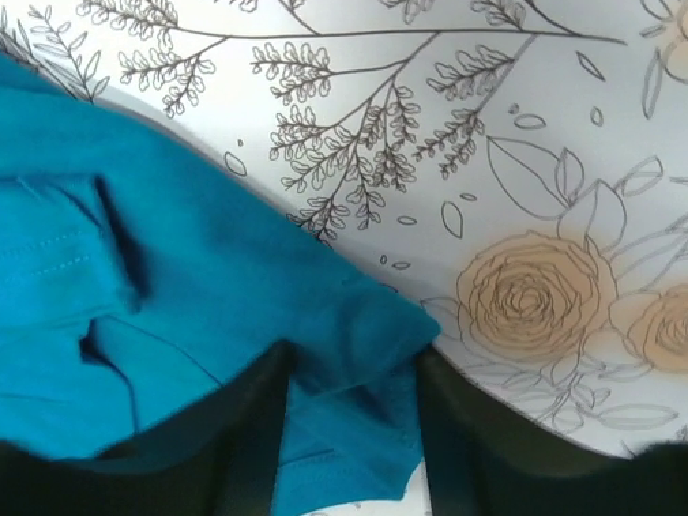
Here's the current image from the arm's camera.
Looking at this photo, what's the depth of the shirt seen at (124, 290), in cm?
14.2
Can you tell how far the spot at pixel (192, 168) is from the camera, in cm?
13.4
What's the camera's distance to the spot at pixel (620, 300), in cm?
13.4
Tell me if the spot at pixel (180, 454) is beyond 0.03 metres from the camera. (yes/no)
Yes
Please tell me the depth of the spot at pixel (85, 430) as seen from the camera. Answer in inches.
7.2
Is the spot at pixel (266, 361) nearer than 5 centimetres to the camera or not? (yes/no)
No
